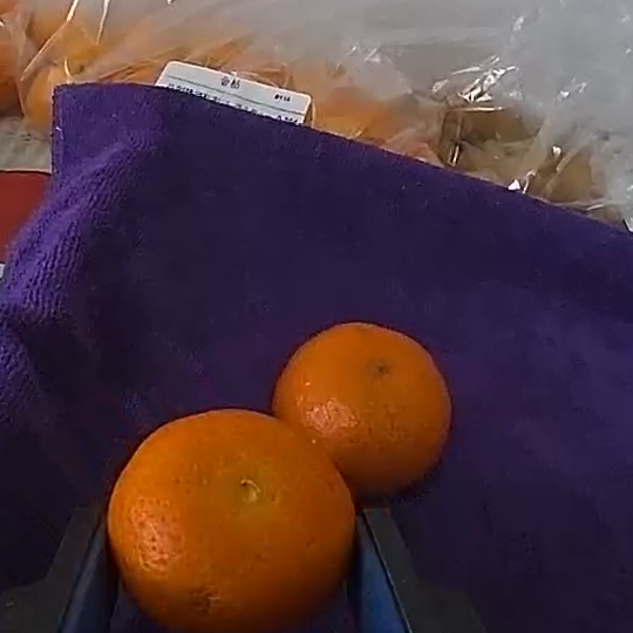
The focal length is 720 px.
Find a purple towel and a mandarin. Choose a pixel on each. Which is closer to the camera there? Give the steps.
Purple towel: pixel (594, 352), depth: about 22.4 cm
Mandarin: pixel (362, 407), depth: about 15.1 cm
Comparison: 15.1 < 22.4
Closer to the camera: mandarin
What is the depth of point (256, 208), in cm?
21.5
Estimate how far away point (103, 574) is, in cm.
10.4
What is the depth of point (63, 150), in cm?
20.9
